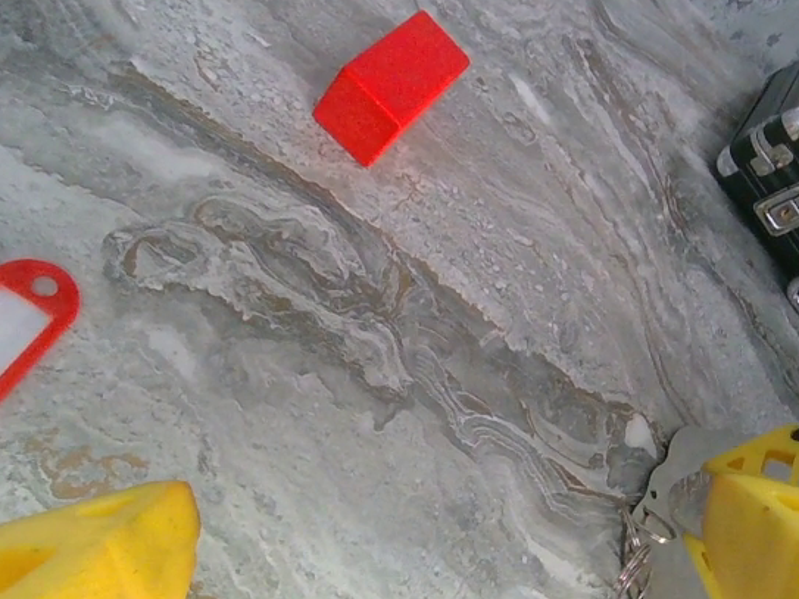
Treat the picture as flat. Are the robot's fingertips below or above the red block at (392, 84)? below
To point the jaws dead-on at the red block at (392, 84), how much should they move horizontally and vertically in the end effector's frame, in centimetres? left by 2.0 cm, up by 5.0 cm
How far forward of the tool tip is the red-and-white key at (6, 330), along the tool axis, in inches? 2.2 in
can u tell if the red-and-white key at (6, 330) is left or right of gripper left
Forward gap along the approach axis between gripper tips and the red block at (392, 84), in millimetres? 150 mm
